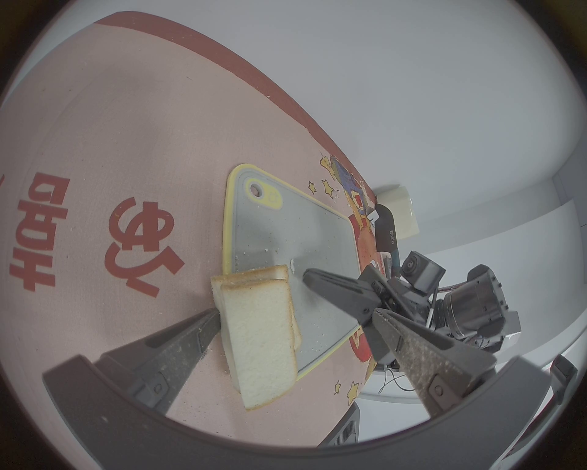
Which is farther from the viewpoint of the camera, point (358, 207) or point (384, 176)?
point (384, 176)

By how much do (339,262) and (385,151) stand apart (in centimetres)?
48.2

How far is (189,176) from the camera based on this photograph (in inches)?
3.86

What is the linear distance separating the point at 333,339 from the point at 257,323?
0.136m

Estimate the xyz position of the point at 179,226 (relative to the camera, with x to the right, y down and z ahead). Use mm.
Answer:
(-71, -5, 86)

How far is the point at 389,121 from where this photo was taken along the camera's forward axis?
35.0 cm

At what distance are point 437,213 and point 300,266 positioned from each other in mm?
1562

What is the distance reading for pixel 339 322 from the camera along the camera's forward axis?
186mm

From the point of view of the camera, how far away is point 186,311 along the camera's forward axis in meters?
0.076

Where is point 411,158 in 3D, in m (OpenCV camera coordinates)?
(0.466, -0.296, 0.496)

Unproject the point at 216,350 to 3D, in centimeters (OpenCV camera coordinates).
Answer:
(-4.7, 7.2, 7.9)

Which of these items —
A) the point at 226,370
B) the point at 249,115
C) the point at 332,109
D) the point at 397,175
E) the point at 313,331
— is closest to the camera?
the point at 226,370

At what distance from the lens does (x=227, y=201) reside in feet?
0.383

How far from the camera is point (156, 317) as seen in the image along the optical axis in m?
0.063

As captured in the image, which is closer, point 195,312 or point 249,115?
point 195,312

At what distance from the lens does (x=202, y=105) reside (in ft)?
0.383

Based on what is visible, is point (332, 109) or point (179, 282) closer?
point (179, 282)

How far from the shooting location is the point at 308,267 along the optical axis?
170 millimetres

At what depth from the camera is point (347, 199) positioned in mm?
352

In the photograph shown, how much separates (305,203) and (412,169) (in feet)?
2.199

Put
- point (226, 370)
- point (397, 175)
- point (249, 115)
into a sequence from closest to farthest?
1. point (226, 370)
2. point (249, 115)
3. point (397, 175)

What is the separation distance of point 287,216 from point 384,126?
0.450 meters

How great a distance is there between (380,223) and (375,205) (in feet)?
0.221
